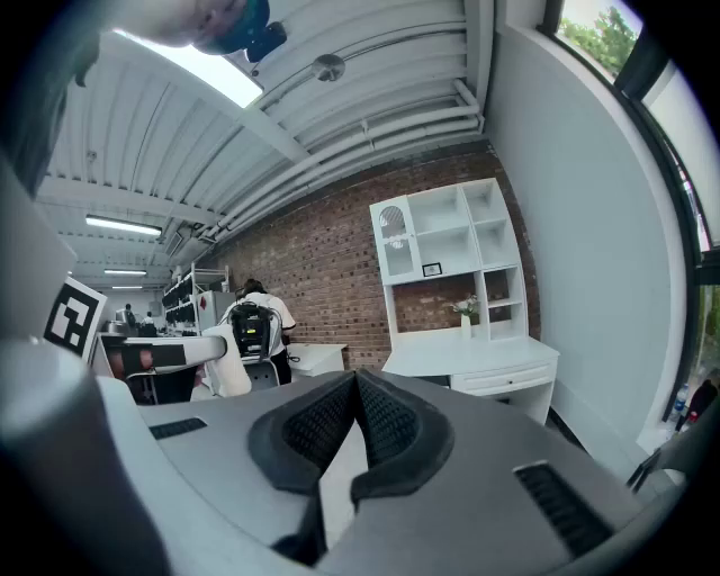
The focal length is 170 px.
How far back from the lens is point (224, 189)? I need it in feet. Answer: Point (224, 189) lies at roughly 6.0 feet from the camera.
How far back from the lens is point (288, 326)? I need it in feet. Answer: Point (288, 326) lies at roughly 4.1 feet from the camera.
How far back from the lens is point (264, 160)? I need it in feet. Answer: Point (264, 160) lies at roughly 5.2 feet from the camera.
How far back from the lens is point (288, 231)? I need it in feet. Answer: Point (288, 231) lies at roughly 6.6 feet from the camera.
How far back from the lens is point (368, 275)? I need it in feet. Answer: Point (368, 275) lies at roughly 5.3 feet from the camera.
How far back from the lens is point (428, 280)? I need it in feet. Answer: Point (428, 280) lies at roughly 4.6 feet from the camera.
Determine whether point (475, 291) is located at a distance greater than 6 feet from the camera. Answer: No.
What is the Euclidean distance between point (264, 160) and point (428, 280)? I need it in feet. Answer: distance from point (264, 160) to point (428, 280) is roughly 7.3 feet
